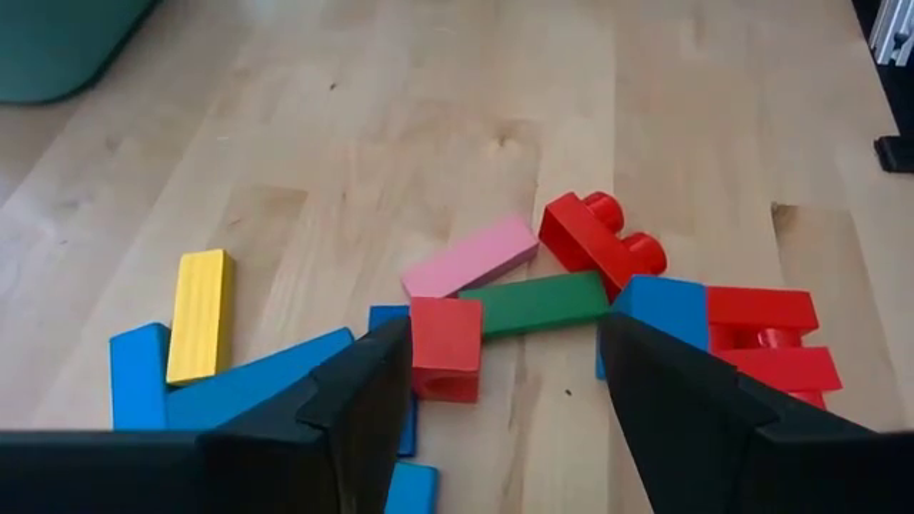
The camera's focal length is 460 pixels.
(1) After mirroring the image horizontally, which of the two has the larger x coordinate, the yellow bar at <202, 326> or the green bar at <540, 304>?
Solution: The yellow bar.
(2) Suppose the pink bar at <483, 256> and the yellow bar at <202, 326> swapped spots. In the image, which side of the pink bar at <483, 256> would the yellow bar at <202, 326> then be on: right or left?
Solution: Right.
